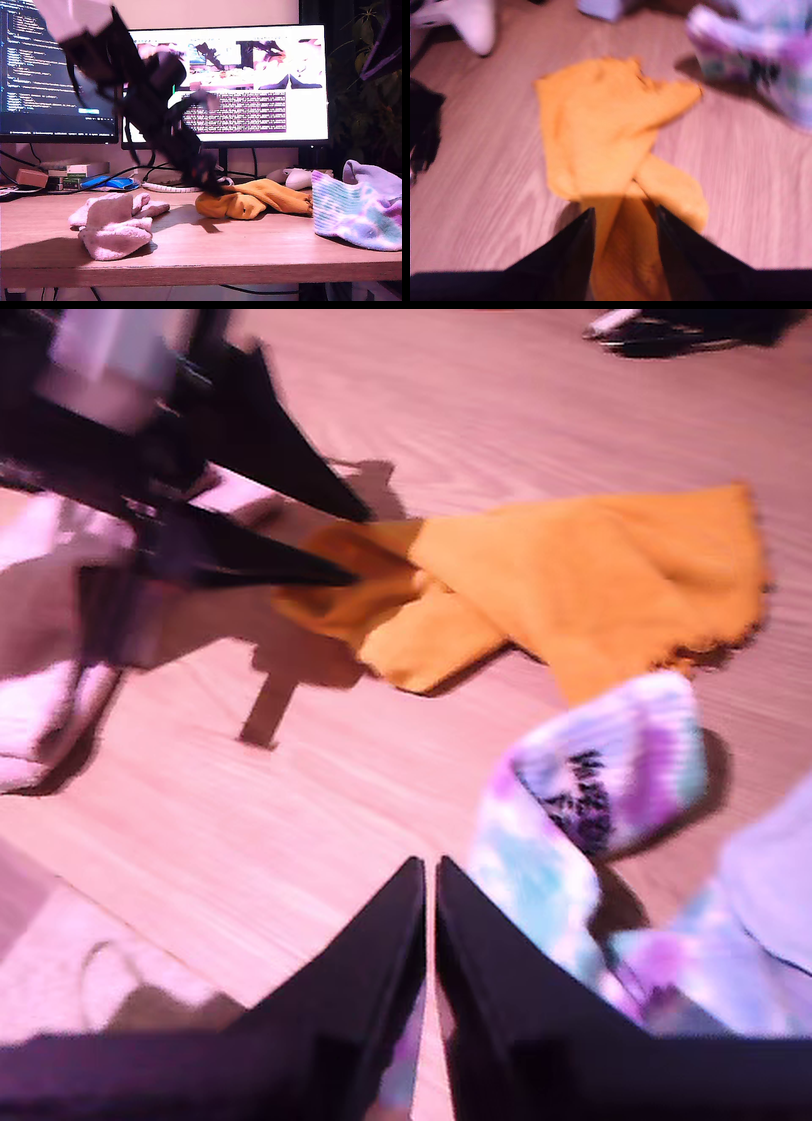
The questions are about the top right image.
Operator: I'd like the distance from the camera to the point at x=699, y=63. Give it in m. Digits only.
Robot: 0.210
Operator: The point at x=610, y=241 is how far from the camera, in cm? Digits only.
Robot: 17.5
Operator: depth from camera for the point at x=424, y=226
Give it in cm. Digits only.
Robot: 22.1
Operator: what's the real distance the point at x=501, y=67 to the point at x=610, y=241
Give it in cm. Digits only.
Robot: 19.7
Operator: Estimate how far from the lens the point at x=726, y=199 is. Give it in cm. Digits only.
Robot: 16.5
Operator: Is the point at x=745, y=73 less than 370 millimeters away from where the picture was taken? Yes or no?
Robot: yes
